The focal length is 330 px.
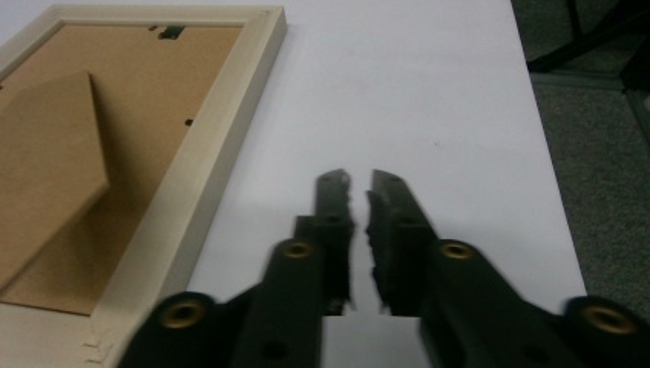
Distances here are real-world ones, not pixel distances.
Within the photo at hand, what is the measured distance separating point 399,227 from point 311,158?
0.116m

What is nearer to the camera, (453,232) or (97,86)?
(453,232)

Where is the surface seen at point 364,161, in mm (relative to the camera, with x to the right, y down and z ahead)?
(22, -12, 182)

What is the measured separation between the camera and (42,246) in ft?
0.304

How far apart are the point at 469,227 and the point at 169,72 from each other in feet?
0.688

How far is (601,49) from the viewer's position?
1.235m

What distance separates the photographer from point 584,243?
0.812 m

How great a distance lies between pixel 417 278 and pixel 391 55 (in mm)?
196

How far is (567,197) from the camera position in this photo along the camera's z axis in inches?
35.02

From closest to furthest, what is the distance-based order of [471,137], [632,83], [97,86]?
[471,137] → [97,86] → [632,83]

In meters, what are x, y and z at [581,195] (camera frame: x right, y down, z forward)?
(0.691, 0.032, 0.888)

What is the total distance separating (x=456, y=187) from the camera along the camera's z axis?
168 mm

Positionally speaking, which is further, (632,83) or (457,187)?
(632,83)

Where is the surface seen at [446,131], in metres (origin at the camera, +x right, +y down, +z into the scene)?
(0.070, -0.030, 0.190)

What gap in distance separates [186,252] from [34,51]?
9.08 inches

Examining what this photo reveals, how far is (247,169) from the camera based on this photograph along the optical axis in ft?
0.607

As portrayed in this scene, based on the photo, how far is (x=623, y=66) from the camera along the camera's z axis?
3.811 feet

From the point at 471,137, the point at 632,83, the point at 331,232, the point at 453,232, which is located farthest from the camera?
the point at 632,83

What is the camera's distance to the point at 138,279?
5.36 inches

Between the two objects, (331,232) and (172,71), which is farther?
(172,71)

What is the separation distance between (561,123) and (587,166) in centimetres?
17.3

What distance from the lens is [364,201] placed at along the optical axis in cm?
16.7

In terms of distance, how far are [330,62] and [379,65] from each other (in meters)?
0.035
